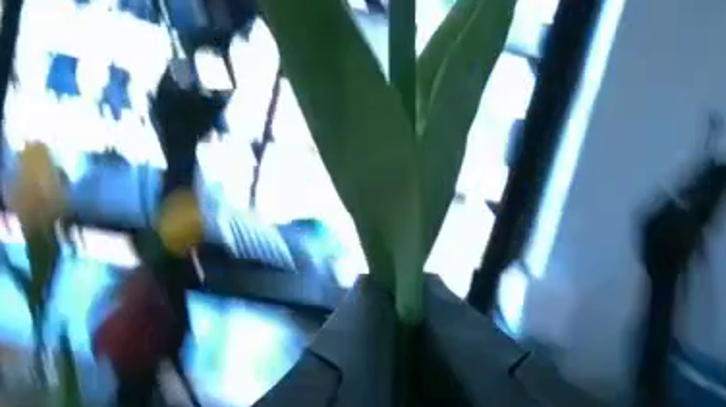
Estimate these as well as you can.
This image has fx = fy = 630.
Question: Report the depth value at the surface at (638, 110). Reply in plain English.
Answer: Estimated at 11.0 ft.

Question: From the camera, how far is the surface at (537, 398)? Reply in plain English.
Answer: It's 0.2 ft away.

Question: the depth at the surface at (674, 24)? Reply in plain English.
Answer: Estimated at 10.6 ft.

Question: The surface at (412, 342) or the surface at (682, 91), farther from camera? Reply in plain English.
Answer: The surface at (682, 91), I'd say.

